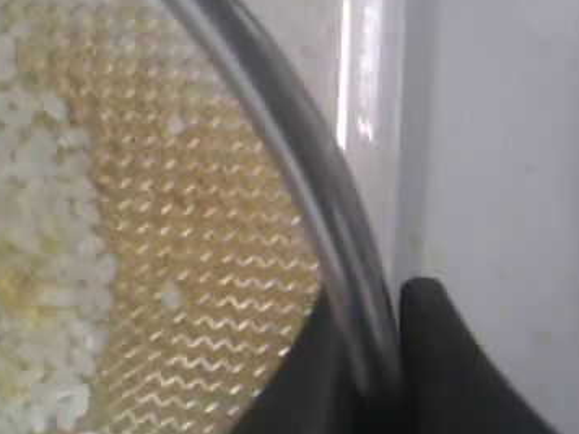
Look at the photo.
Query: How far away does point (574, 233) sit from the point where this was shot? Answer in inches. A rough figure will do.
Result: 7 inches
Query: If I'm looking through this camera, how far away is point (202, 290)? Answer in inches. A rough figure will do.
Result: 6 inches
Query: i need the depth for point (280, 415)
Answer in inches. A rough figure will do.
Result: 4 inches
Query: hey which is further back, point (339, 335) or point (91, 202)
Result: Point (91, 202)
